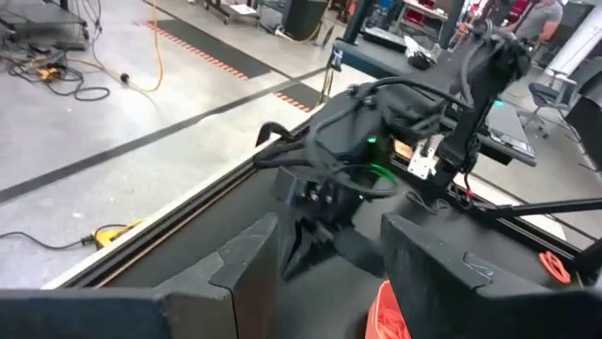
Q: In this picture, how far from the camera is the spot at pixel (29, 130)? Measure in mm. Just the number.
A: 1683
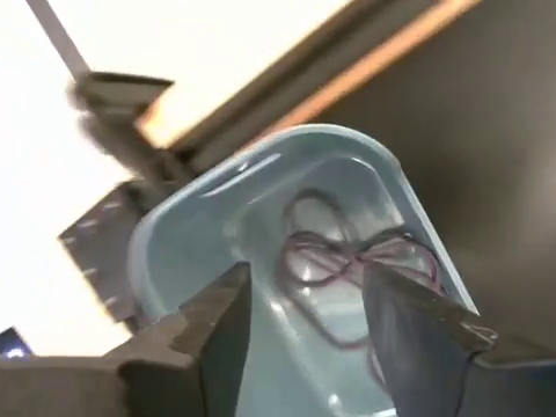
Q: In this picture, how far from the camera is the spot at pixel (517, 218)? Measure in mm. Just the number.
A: 154
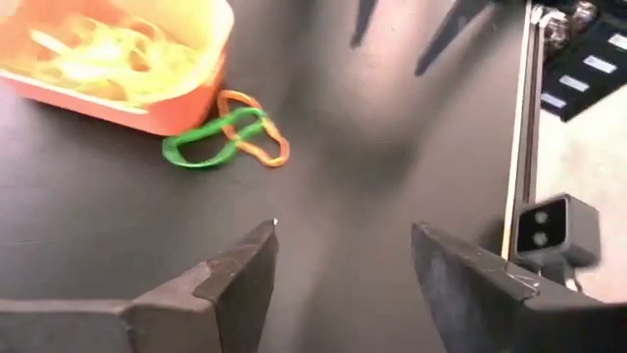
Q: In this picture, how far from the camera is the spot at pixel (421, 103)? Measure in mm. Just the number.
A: 294
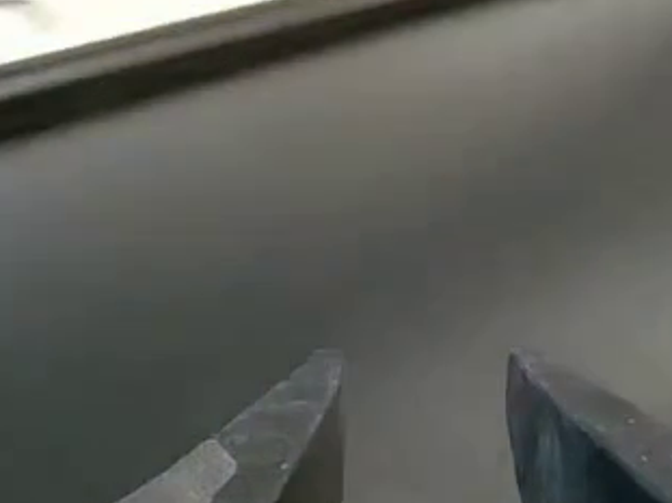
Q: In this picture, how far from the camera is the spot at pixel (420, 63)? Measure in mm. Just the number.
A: 378
